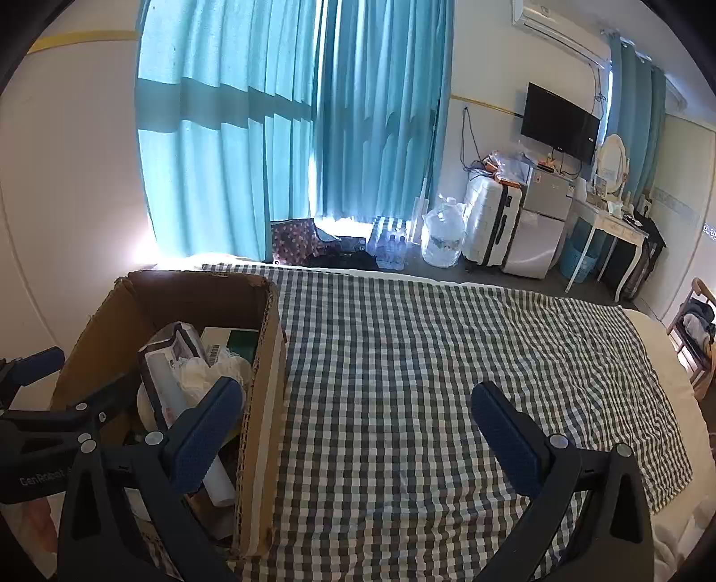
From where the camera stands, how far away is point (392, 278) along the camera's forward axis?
1.691 ft

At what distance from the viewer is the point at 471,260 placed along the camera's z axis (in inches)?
67.97

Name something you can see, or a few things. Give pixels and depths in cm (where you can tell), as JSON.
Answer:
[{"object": "open cardboard box", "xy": [264, 358], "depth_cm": 23.7}, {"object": "chair", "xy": [702, 288]}, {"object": "water jug", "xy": [443, 237]}, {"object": "green-checked cloth", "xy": [425, 381], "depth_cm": 36.5}, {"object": "white suitcase", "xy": [490, 224], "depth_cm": 154.5}]

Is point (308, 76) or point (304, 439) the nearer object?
point (304, 439)

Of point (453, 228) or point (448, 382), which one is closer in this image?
point (448, 382)

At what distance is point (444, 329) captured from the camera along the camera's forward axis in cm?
44.5

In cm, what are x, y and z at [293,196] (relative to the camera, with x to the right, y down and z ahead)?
(-41.3, -68.0, 168.5)

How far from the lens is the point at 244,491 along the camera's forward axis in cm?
14.3

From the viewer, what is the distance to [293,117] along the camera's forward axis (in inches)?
52.30

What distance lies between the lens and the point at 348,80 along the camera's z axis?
148.1cm

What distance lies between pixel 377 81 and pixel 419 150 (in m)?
0.603

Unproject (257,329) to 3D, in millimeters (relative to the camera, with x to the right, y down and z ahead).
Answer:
(-124, 35, 327)

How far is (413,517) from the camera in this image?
222mm

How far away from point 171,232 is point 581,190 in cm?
242.0

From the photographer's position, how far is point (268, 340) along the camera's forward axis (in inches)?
9.89

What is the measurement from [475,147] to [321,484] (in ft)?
6.728

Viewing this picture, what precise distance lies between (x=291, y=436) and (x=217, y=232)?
0.847m

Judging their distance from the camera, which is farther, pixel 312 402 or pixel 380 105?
pixel 380 105
